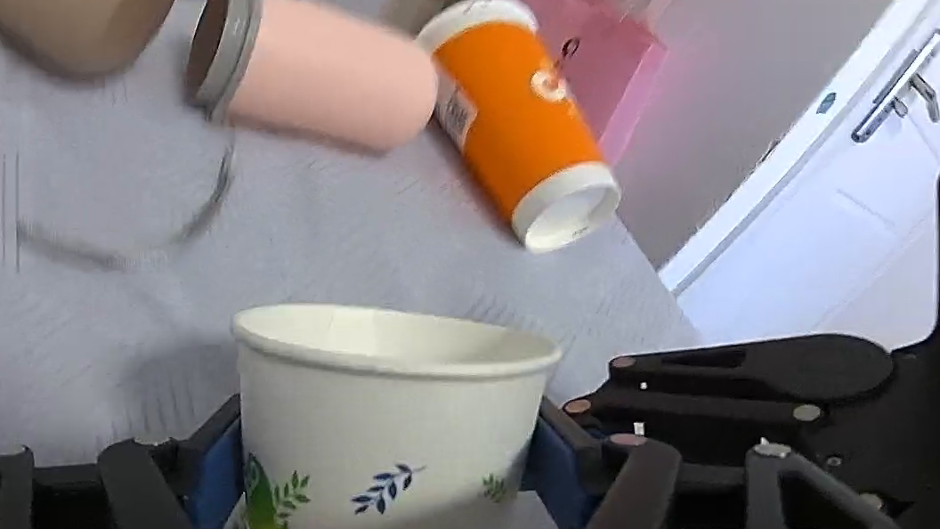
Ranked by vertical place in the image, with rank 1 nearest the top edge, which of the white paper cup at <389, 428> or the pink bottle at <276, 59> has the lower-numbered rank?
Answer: the pink bottle
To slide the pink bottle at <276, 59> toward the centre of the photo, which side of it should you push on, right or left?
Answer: left
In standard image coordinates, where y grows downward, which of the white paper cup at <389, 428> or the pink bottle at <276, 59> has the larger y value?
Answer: the white paper cup
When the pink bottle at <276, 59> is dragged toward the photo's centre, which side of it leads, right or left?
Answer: right
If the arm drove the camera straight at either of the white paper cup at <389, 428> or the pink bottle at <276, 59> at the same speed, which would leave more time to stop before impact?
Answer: the pink bottle
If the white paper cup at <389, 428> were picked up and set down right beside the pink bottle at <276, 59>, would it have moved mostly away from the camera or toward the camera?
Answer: away from the camera
